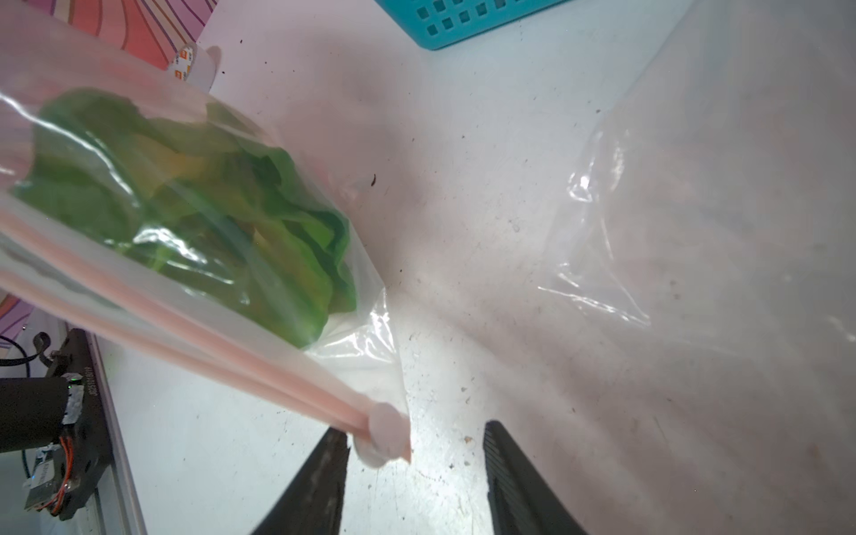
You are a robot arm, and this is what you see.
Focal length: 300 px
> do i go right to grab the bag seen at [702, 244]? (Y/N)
Y.
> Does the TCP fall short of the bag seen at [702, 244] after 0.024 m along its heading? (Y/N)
Y.
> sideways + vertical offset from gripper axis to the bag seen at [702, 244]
Right by 0.114 m, up by 0.042 m.
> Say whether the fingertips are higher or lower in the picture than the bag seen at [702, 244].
Lower.
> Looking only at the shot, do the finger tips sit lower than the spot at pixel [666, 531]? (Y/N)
N.
